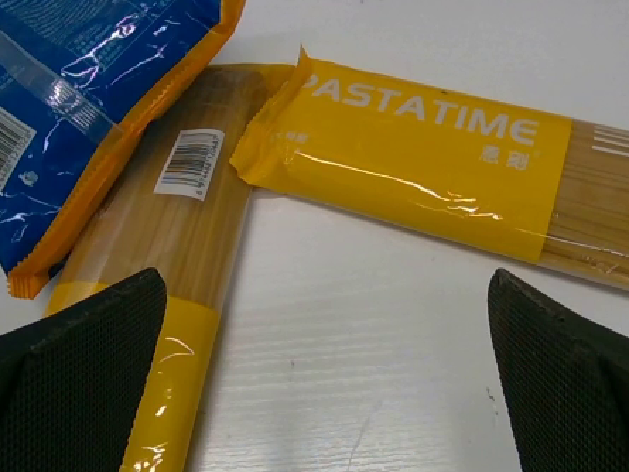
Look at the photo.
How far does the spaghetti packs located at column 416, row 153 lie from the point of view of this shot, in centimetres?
It's 26.3 centimetres away.
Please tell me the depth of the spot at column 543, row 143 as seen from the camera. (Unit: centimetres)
25.4 centimetres from the camera.
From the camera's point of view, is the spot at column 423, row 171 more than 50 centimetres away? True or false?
false
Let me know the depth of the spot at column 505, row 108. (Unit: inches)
The spot at column 505, row 108 sits about 10.6 inches away.
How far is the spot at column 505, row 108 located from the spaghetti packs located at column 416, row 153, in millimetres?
Around 53 millimetres.
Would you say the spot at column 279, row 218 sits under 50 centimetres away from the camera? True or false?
true
